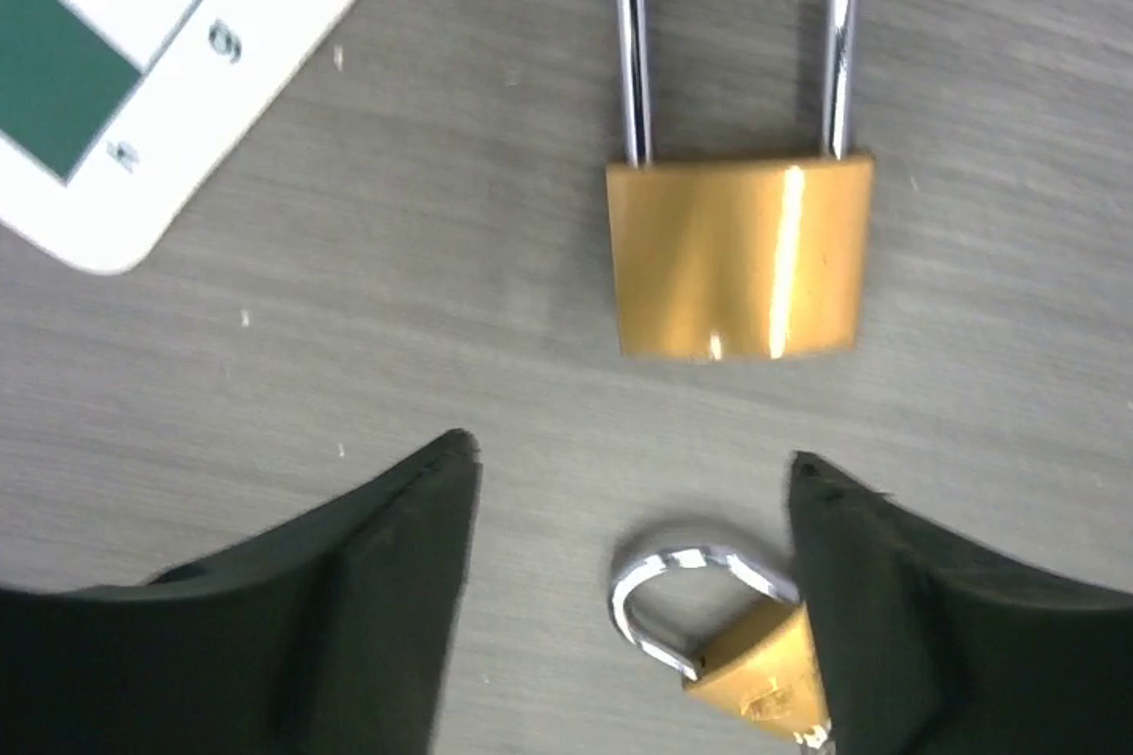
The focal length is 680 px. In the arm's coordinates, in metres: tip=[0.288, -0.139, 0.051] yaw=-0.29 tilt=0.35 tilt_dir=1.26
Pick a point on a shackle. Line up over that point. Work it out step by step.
Shackle: pixel (839, 43)
Spot straight below the gripper: (633, 369)
Gap right in the picture ≈ 0.044 m
Gap up in the picture ≈ 0.081 m
Picture right, in the arm's axes = (cos(yaw), sin(yaw)) = (cos(-0.29), sin(-0.29)) = (0.958, -0.286)
Picture up, in the arm's axes = (-sin(yaw), cos(yaw)) = (0.286, 0.958)
Move = gap right * picture right + gap up * picture up = 0.044 * (0.958, -0.286) + 0.081 * (0.286, 0.958) = (0.065, 0.065) m
Target = tip + move = (0.288, -0.139) + (0.065, 0.065) = (0.353, -0.074) m
Distance to move = sqrt(0.065^2 + 0.065^2) = 0.092 m
Lined up before moving (within 0.02 m)? 0.092 >= 0.02, so no
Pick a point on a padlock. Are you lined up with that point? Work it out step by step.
Padlock: pixel (737, 232)
Spot straight below the gripper: (633, 369)
Gap right in the picture ≈ 0.023 m
Gap up in the picture ≈ 0.045 m
Picture right, in the arm's axes = (cos(yaw), sin(yaw)) = (cos(-0.29), sin(-0.29)) = (0.958, -0.286)
Picture up, in the arm's axes = (-sin(yaw), cos(yaw)) = (0.286, 0.958)
Move = gap right * picture right + gap up * picture up = 0.023 * (0.958, -0.286) + 0.045 * (0.286, 0.958) = (0.035, 0.037) m
Target = tip + move = (0.288, -0.139) + (0.035, 0.037) = (0.323, -0.102) m
Distance to move = sqrt(0.035^2 + 0.037^2) = 0.051 m
Lined up (within 0.02 m)? 0.051 >= 0.02, so no
